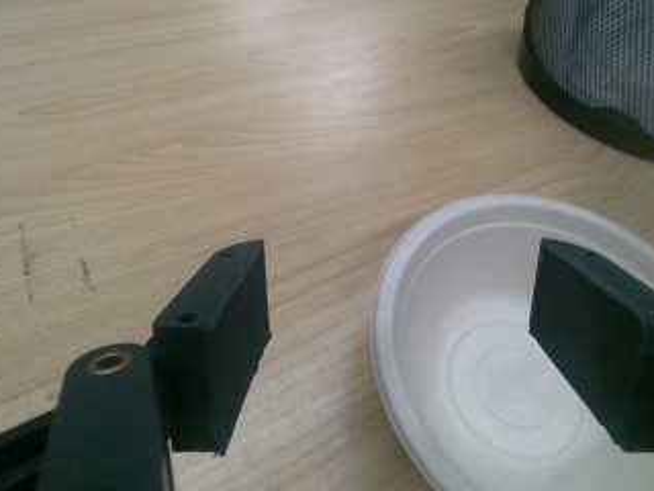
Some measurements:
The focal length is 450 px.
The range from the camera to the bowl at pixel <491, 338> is 0.19m.
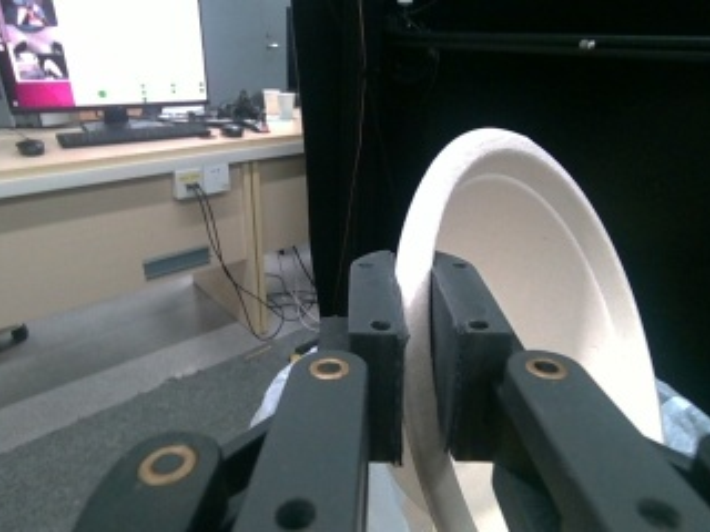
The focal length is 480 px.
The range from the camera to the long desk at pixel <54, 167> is 1.21m.
